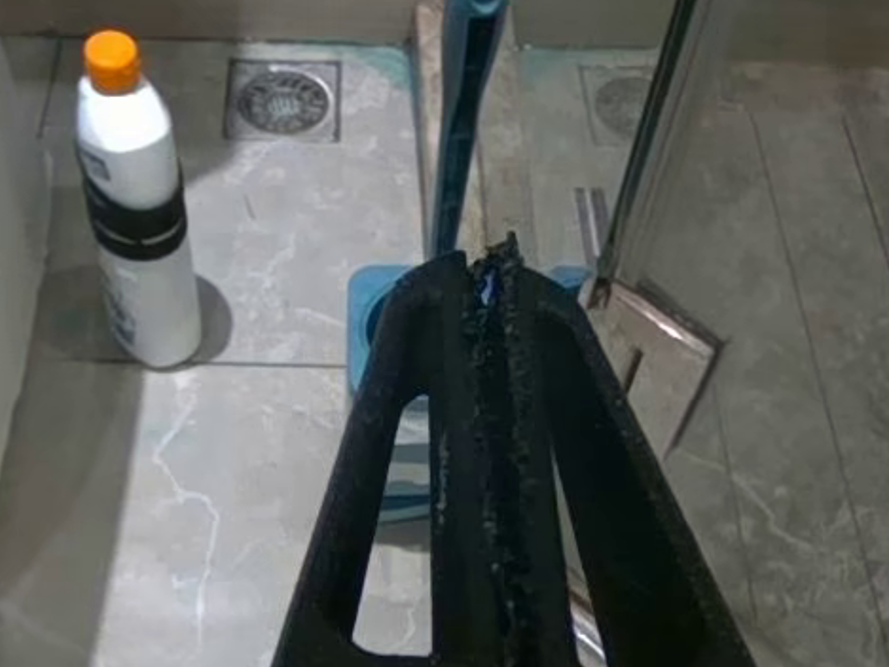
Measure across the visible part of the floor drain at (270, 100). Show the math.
Physical size ≈ 9.4 cm
Edges: (228, 100), (334, 100)
Size in pixels = 334 - 228 = 106 px
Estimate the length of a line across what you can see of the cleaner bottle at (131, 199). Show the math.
Physical size ≈ 6.0 cm
Edges: (88, 205), (182, 192)
Size in pixels = √((182 - 88)² + (205 - 192)²) = 95 px
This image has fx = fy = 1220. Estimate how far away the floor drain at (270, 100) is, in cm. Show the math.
Distance from the camera = focal length × physical size / size in pixels = 1220 × 9.4 / 106 = 108.2 cm
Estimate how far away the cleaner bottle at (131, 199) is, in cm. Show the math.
Distance from the camera = focal length × physical size / size in pixels = 1220 × 6.0 / 95 = 77.1 cm
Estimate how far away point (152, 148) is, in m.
0.74
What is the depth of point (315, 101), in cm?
106.4
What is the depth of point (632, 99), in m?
0.51
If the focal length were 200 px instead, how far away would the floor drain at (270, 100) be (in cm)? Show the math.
Distance from the camera = focal length × physical size / size in pixels = 200 × 9.4 / 106 = 17.7 cm
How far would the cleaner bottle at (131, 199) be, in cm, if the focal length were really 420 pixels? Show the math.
Distance from the camera = focal length × physical size / size in pixels = 420 × 6.0 / 95 = 26.5 cm
